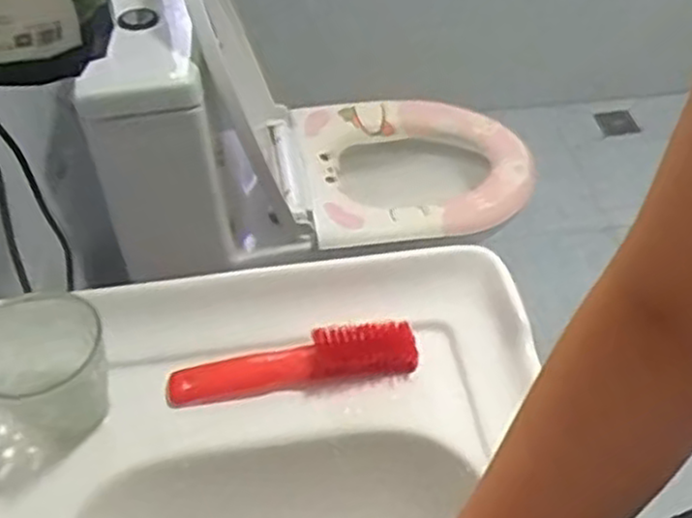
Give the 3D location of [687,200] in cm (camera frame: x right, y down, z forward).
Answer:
(13.5, -2.3, 30.3)

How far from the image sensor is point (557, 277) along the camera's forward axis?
5.612 feet

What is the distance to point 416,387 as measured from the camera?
607 millimetres

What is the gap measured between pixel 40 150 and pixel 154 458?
791 millimetres

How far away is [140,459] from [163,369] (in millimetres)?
79

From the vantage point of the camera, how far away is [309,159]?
1.34m

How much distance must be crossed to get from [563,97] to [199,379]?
1.77 meters

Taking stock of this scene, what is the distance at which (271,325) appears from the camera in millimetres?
630

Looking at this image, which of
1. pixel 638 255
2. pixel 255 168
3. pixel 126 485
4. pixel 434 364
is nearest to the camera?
pixel 638 255

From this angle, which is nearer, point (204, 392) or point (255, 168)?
point (204, 392)

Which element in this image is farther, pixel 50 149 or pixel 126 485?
pixel 50 149

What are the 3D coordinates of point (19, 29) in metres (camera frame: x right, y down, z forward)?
(-0.255, -0.180, 0.620)

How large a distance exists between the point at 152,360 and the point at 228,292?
81 mm

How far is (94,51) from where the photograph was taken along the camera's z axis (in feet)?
2.21

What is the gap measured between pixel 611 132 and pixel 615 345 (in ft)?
5.95

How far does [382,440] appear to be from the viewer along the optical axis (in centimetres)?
57.9

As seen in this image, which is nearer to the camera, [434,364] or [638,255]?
[638,255]

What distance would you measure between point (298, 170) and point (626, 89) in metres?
1.23

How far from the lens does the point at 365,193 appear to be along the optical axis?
1.33 meters

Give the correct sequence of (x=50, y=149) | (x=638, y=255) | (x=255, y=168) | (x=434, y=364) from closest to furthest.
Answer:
(x=638, y=255), (x=434, y=364), (x=50, y=149), (x=255, y=168)

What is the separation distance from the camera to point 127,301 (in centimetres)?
61.9

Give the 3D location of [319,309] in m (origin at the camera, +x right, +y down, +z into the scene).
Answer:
(-0.021, 0.041, 0.632)

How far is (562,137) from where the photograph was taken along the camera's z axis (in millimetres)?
2158
